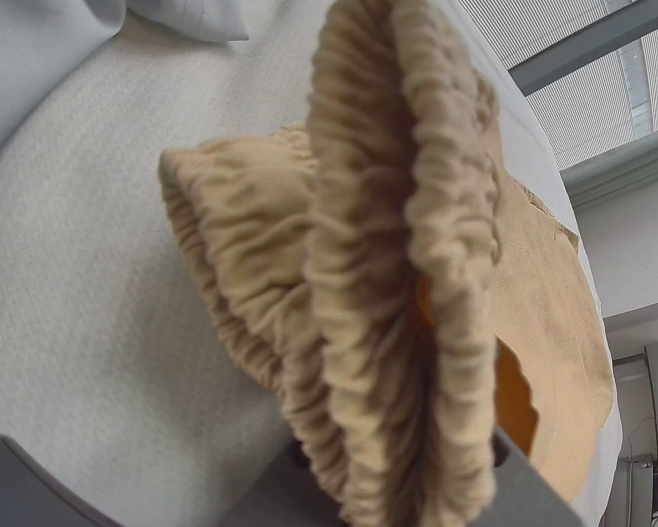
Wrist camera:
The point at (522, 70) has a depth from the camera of 92.0 cm.
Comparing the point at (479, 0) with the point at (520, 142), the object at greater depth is the point at (479, 0).
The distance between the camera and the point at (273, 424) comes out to 7.1 cm.
